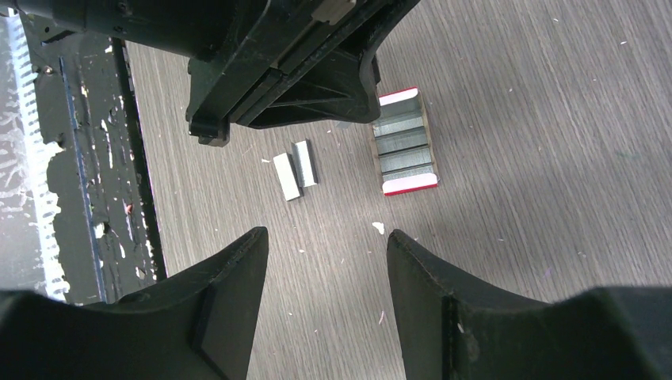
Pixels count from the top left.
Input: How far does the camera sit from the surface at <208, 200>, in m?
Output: 0.292 m
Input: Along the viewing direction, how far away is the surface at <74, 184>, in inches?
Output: 13.0 in
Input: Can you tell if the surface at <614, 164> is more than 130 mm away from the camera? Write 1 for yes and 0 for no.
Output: 1
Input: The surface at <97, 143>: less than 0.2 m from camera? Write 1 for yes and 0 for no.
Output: 0
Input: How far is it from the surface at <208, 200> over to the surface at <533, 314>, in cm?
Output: 28.2 cm
